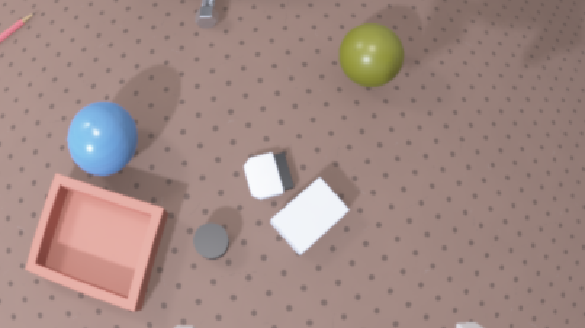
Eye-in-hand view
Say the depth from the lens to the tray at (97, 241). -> 12.1 inches, roughly.
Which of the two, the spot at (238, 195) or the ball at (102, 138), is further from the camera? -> The more distant is the spot at (238, 195).
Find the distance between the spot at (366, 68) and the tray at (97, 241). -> It comes to 10.1 inches.
